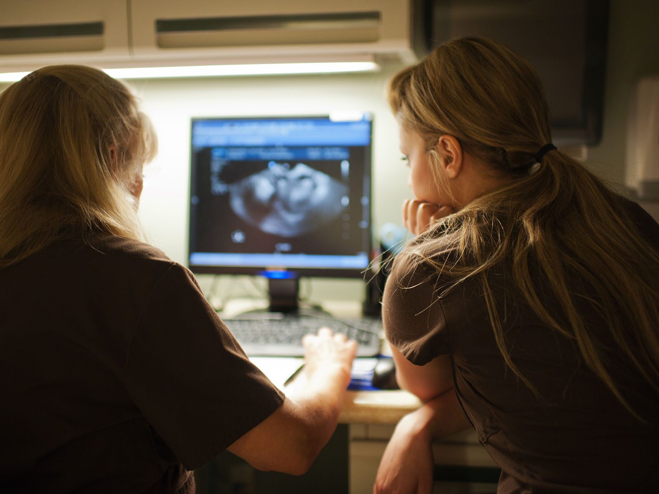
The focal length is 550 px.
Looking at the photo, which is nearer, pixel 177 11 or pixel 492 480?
pixel 492 480

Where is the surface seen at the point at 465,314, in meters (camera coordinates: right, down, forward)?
(0.19, 0.09, 0.76)

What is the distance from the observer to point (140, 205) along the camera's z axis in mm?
1800

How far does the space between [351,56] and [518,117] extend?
534mm

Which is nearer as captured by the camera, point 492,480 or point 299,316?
point 492,480

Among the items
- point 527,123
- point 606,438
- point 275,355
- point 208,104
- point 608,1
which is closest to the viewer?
point 606,438

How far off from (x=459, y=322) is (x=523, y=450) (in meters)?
0.19

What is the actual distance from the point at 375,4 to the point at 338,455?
4.19 ft

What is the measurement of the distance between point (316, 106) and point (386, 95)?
62 centimetres

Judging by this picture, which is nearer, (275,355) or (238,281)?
(275,355)

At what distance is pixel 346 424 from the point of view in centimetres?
163

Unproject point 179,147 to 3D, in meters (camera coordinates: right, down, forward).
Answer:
(-0.48, -0.32, 1.77)

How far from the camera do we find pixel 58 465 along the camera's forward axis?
2.31 feet

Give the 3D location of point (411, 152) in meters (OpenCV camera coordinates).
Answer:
(0.15, -0.18, 1.04)

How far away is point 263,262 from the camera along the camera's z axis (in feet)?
5.09

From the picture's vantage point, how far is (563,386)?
724mm

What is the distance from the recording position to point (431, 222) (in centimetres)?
105

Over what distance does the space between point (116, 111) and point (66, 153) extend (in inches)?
4.4

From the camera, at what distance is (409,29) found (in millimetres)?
1244

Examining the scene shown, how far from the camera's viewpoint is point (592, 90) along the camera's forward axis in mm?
1439

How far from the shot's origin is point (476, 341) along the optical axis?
762 mm

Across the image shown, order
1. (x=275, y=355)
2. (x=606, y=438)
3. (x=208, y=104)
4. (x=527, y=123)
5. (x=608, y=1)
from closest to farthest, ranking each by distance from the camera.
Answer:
1. (x=606, y=438)
2. (x=527, y=123)
3. (x=275, y=355)
4. (x=608, y=1)
5. (x=208, y=104)

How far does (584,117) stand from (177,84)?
3.92 feet
